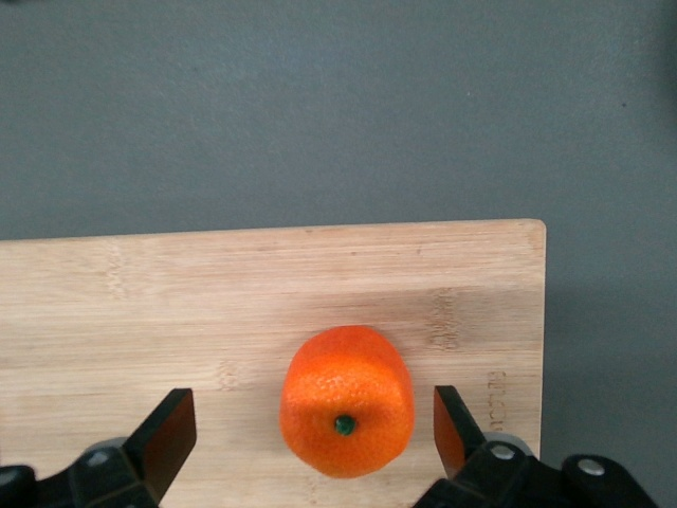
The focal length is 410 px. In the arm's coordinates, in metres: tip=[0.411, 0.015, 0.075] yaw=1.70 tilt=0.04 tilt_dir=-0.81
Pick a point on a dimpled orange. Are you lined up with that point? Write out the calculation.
Dimpled orange: pixel (347, 402)
Going straight down, the gripper lands at: (319, 395)
Error right in the image ≈ 0.013 m
Error up in the image ≈ -0.003 m
Image right, in the arm's axes = (cos(yaw), sin(yaw)) = (cos(1.70), sin(1.70)) = (-0.129, 0.992)
Image up, in the arm's axes = (-sin(yaw), cos(yaw)) = (-0.992, -0.129)
Move = error right * image right + error up * image up = 0.013 * (-0.129, 0.992) + (-0.003) * (-0.992, -0.129) = (0.001, 0.013) m
New position = tip + move = (0.411, 0.015) + (0.001, 0.013) = (0.412, 0.028) m
Distance to move = sqrt(0.001^2 + 0.013^2) = 0.013 m
Lined up (within 0.02 m)? 0.013 < 0.02, so yes
